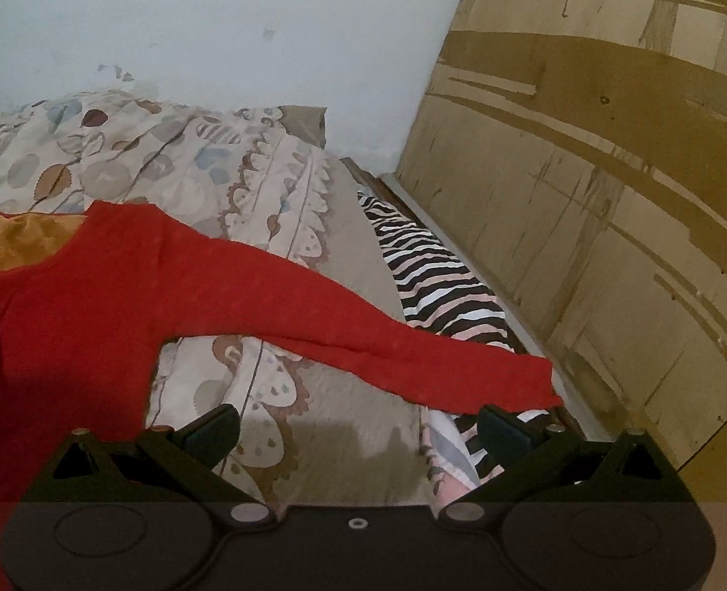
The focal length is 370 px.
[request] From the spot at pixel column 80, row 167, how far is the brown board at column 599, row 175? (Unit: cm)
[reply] ~81.5 centimetres
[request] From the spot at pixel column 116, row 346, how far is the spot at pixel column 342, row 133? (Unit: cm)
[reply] ~124.5 centimetres
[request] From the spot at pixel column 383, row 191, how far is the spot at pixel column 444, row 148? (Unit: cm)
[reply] ~24.8 centimetres
